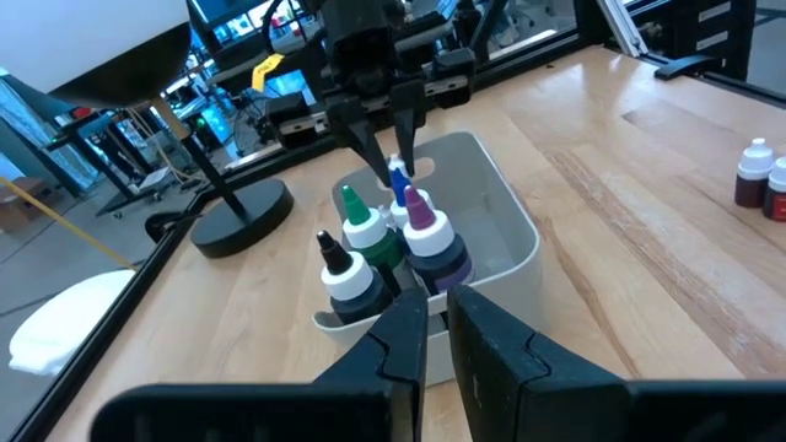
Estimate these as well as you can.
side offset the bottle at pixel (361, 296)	3 cm to the left
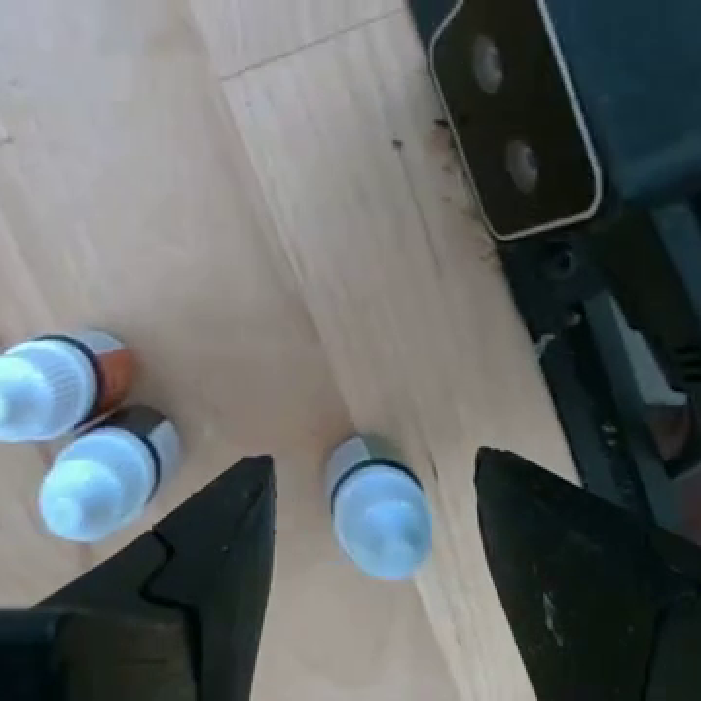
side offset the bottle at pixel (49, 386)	5 cm to the left
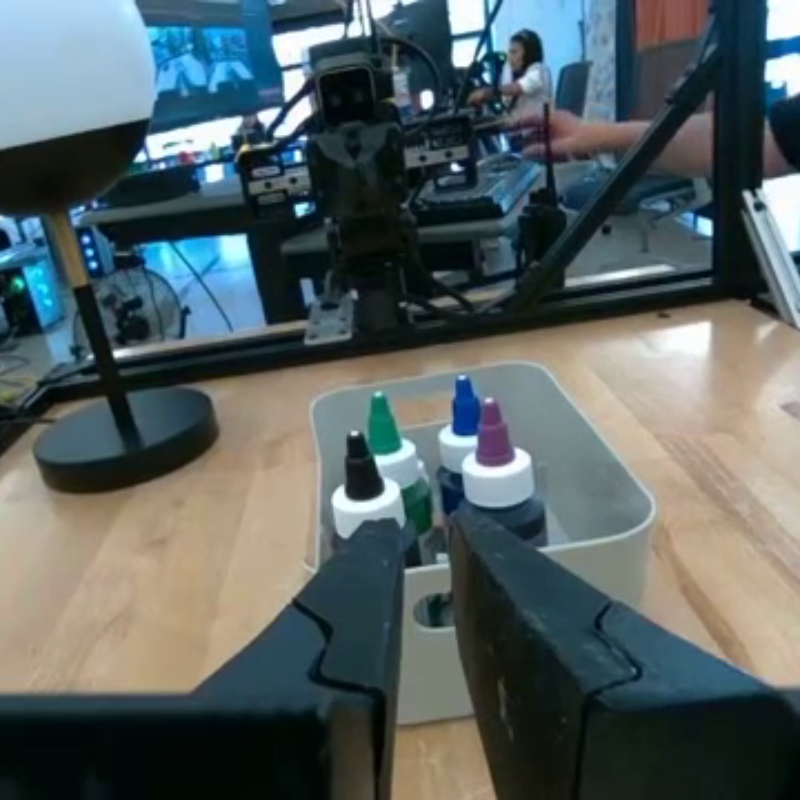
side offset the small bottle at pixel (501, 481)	5 cm to the right
